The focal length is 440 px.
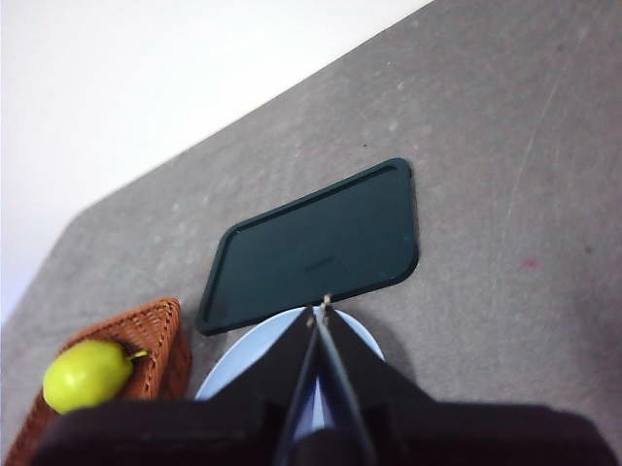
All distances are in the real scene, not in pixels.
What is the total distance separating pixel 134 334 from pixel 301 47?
0.52 metres

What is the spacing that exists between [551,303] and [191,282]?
421 mm

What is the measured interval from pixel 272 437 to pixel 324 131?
22.94 inches

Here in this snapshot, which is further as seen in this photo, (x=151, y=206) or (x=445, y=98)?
(x=151, y=206)

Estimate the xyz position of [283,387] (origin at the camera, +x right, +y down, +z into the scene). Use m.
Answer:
(-0.007, 0.030, 0.083)

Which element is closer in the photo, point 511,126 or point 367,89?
point 511,126

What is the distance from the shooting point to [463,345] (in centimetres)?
31.7

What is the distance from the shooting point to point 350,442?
6.8 cm

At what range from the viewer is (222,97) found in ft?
2.66

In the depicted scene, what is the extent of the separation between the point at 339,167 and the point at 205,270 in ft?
0.71

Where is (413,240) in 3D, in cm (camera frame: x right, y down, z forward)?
(8.5, 0.8, 39.1)

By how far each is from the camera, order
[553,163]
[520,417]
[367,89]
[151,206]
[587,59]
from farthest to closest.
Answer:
[151,206] > [367,89] > [587,59] > [553,163] > [520,417]

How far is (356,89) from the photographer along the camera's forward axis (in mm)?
646

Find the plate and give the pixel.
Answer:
(234, 373)

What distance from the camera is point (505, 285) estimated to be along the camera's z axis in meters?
0.33

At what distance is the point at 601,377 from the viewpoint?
0.26 meters

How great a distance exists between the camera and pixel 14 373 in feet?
2.31

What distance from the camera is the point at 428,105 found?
518 millimetres
